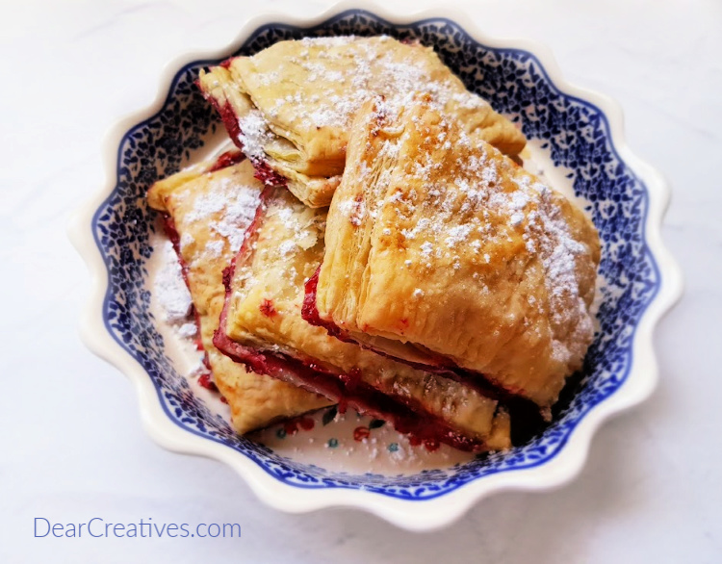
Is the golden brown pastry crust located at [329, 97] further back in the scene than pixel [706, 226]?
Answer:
no
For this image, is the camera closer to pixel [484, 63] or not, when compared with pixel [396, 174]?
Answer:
no
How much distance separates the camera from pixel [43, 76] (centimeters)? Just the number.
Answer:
45.9
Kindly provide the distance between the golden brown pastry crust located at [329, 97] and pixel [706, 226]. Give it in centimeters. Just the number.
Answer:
17.2
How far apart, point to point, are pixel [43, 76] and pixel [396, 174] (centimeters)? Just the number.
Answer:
22.9
